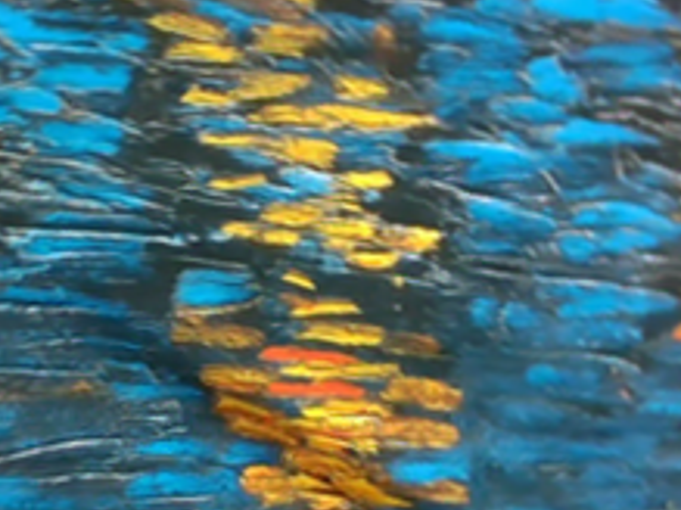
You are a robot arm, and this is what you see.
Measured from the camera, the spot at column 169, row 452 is 39.8 centimetres away.
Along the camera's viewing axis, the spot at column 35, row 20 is 37.7 centimetres out.
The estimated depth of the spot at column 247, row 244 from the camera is 39.6 centimetres.
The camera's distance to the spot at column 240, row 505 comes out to 40.4 centimetres.
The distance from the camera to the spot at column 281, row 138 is 39.6 centimetres.
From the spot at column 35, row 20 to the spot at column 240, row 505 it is 14.8 centimetres.
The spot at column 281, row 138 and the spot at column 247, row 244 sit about 3.1 centimetres from each other.
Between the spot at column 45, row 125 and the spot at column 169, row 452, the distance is 9.9 centimetres.
